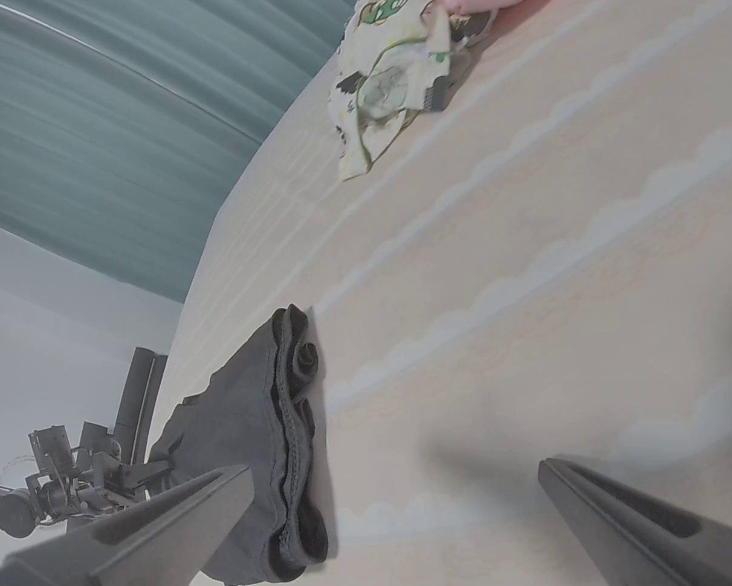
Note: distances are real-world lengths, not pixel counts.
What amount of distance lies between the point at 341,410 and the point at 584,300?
13.8 cm

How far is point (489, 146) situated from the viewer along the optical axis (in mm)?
169

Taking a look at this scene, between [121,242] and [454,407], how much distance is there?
2574 millimetres

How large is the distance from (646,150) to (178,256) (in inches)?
99.40

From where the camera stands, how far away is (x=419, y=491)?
11.6cm

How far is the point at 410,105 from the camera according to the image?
9.37 inches

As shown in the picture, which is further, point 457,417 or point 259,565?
point 259,565

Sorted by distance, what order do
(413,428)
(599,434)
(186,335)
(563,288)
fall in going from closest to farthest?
(599,434)
(563,288)
(413,428)
(186,335)

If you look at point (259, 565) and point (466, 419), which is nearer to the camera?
point (466, 419)

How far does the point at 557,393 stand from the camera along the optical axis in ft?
0.30

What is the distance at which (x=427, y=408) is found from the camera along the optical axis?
13.2cm

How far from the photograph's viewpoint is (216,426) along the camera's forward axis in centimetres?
27.4

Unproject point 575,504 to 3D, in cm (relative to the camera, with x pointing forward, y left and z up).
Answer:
(5.8, -5.2, -5.3)

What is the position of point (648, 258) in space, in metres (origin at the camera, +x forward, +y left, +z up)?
(0.083, -0.096, 0.013)

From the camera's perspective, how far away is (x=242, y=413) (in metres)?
0.23

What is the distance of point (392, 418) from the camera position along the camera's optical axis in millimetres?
145

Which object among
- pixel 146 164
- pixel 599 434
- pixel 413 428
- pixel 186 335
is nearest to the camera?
pixel 599 434

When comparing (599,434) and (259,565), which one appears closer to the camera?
(599,434)

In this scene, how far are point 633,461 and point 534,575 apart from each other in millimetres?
48

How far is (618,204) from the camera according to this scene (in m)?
0.10

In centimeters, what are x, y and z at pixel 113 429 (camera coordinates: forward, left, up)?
(167.7, 172.6, -88.6)

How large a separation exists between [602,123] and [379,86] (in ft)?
0.61

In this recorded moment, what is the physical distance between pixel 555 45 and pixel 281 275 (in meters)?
0.32
